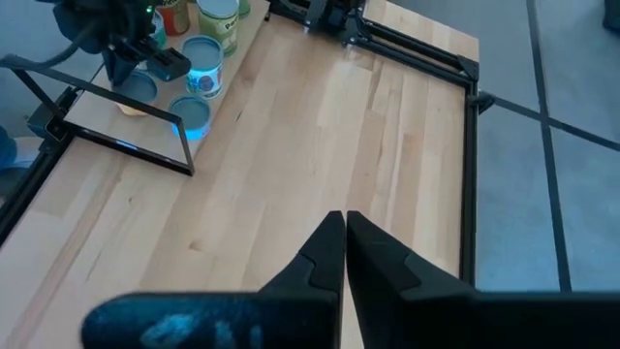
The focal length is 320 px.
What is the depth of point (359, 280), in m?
0.078
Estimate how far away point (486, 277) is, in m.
1.550
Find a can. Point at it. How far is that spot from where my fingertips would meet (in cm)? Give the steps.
Where the fingertips would meet: at (340, 226), depth ~ 10.9 cm
Can: at (201, 48), depth ~ 48.3 cm
Forward = object depth - fingertip depth = 48.3 - 10.9 = 37.4 cm
Right of the fingertips ~ -17.8 cm
Down from the fingertips ~ -20.9 cm
Total distance = sqrt(forward**2 + right**2 + down**2) = sqrt(37.4**2 + (-17.8)**2 + (-20.9)**2) = 46.4 cm
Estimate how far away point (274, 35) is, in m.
0.691
